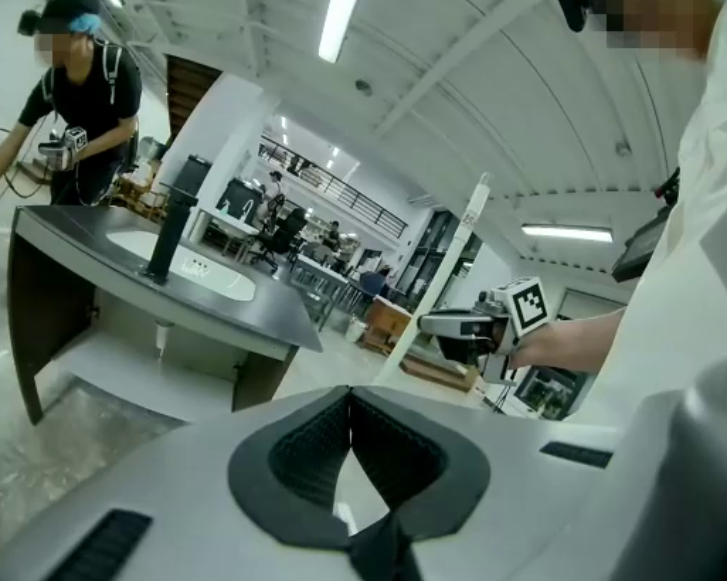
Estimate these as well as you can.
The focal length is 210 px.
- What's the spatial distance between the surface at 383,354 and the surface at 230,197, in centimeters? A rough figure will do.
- Roughly 316 cm.
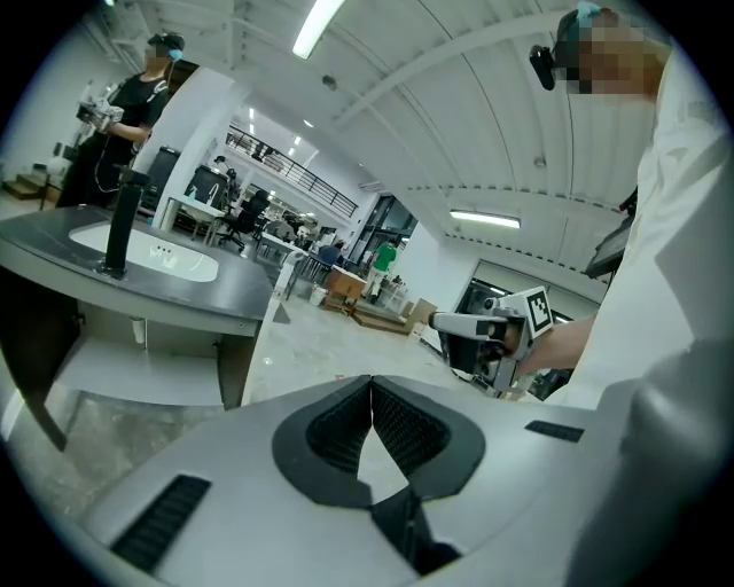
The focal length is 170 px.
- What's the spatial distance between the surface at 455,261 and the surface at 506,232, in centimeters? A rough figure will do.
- Roughly 144 cm.
